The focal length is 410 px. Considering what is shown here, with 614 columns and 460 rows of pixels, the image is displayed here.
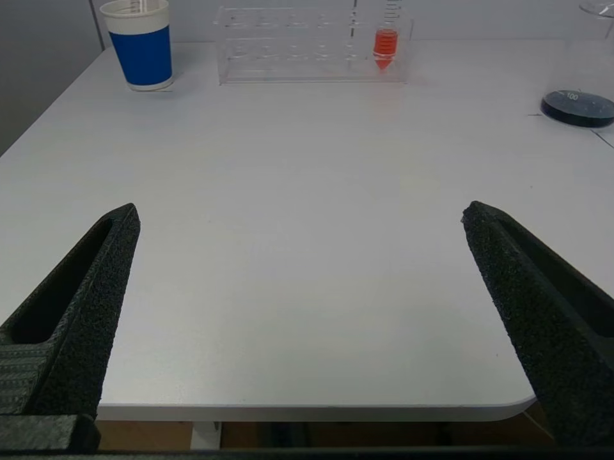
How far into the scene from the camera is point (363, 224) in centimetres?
31.5

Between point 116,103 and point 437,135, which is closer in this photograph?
point 437,135

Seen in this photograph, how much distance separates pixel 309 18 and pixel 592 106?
329mm

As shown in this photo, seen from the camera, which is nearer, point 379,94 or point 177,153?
point 177,153

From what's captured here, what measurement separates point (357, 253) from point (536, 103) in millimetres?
334

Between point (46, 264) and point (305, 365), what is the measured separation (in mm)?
194

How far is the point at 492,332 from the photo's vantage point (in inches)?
9.71

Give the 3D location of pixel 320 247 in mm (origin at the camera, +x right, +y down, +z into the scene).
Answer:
(9, 12, 296)

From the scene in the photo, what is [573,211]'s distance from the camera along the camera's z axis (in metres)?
0.333

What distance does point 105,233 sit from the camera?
0.334 ft

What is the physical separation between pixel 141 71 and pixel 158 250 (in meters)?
0.295

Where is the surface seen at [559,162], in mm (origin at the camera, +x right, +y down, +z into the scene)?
(225, -61, 386)

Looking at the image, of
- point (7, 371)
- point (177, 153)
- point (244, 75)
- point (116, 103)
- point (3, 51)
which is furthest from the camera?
point (3, 51)

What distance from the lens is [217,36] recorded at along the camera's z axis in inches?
19.52

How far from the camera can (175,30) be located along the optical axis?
2.099ft

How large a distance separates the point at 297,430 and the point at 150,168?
0.259 meters

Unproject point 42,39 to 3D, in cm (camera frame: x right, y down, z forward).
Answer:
(-45.4, -32.8, 66.4)

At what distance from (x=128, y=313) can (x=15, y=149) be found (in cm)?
26.3

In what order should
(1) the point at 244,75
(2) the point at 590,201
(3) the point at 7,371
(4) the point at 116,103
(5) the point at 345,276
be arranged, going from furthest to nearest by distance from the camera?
(1) the point at 244,75 > (4) the point at 116,103 > (2) the point at 590,201 > (5) the point at 345,276 > (3) the point at 7,371

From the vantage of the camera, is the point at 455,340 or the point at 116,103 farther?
the point at 116,103

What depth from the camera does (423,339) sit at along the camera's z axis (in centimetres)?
24.1

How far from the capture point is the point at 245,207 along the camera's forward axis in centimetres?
32.6

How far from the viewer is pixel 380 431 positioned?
22.6 cm
